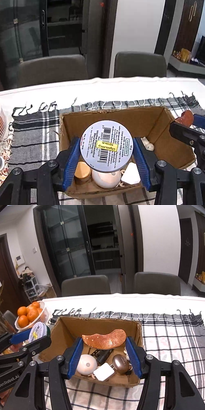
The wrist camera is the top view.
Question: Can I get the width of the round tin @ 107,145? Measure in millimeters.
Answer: Something like 48 millimeters.

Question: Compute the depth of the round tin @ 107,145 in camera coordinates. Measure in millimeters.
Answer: Maybe 108 millimeters.

